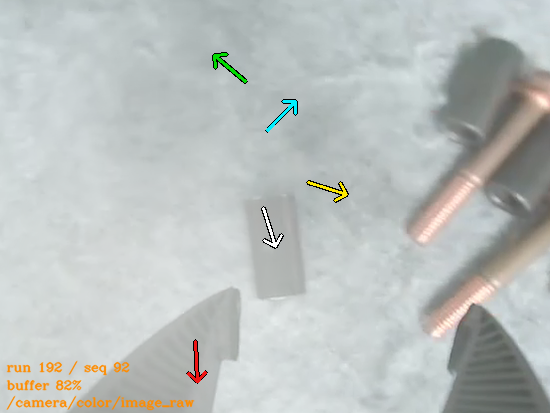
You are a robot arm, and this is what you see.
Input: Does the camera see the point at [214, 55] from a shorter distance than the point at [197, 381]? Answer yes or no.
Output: No
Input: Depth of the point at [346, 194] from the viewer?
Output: 158 mm
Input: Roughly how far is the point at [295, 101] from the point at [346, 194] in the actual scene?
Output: 37 mm
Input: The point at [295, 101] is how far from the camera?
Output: 159 mm
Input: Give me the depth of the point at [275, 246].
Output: 145 mm
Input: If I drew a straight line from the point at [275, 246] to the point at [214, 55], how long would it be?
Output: 70 mm
